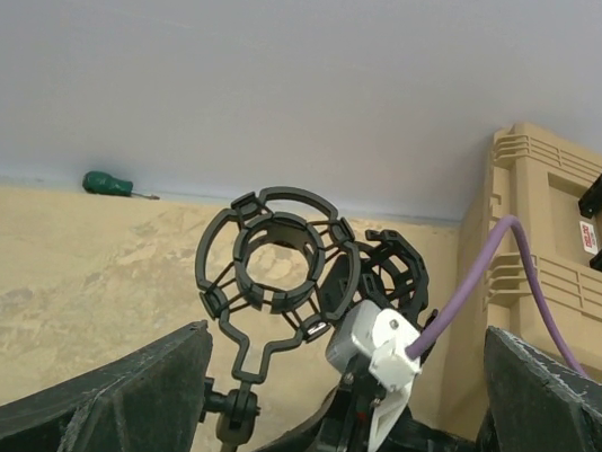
Input: State the distance between the gripper fingertips and the tan case at (589,309).
A) 0.66 m
B) 0.39 m
Output: B) 0.39 m
